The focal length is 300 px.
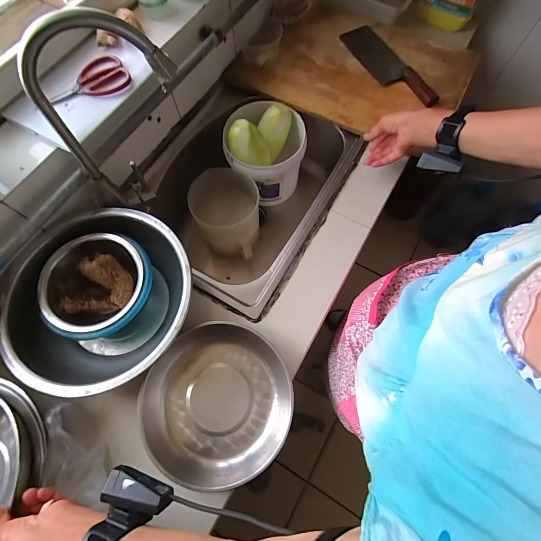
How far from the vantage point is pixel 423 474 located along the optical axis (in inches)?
7.58

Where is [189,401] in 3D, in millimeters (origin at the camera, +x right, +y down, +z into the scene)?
(-140, 226, 523)

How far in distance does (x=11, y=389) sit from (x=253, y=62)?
2.754ft

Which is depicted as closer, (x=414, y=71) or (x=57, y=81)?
(x=57, y=81)

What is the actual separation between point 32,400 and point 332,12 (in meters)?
1.08

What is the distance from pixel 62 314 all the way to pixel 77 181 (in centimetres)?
23.2

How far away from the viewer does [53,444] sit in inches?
17.66

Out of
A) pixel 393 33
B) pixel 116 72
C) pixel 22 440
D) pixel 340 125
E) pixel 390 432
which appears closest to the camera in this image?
pixel 390 432

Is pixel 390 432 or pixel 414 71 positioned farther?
pixel 414 71

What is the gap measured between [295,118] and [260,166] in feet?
0.51

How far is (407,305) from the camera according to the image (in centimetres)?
35.9

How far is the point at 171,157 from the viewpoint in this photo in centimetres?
72.1

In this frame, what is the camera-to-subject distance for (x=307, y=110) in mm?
727

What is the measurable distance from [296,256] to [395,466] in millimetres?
433

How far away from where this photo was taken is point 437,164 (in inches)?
19.58

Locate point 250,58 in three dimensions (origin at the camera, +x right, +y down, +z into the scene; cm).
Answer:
(-5.0, -52.5, 74.6)

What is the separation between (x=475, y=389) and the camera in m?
0.19

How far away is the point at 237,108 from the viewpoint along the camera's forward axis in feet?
2.61

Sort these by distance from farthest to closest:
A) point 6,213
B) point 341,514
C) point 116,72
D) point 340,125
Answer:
point 341,514 → point 340,125 → point 116,72 → point 6,213

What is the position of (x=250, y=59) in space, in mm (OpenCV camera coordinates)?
(-50, -524, 750)

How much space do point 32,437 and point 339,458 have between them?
1099 millimetres

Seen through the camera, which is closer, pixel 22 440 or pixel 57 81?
pixel 22 440

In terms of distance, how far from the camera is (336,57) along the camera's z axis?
30.80 inches
